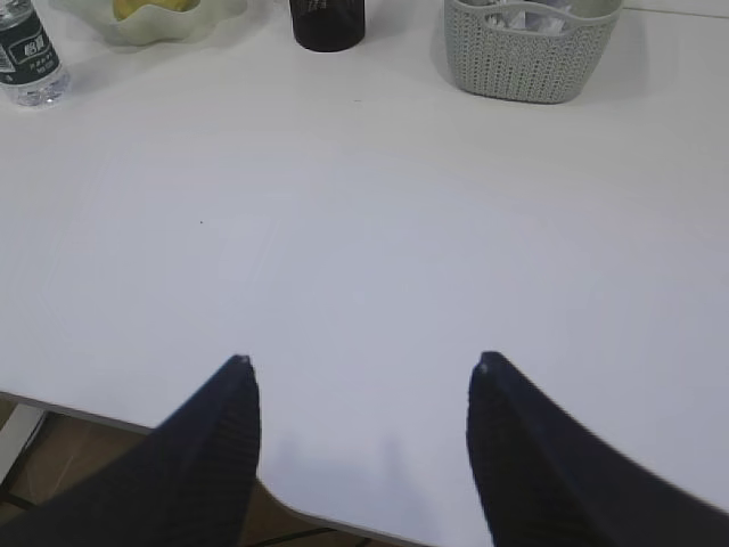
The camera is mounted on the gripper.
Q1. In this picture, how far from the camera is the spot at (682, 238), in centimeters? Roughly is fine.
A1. Roughly 42 centimeters

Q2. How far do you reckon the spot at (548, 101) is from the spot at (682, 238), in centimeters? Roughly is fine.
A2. Roughly 18 centimeters

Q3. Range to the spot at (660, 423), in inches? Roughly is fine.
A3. Roughly 13 inches

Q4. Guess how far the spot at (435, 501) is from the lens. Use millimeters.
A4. Roughly 309 millimeters

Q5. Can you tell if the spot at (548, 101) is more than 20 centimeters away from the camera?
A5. Yes

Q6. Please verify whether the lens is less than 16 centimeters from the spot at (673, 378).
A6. No

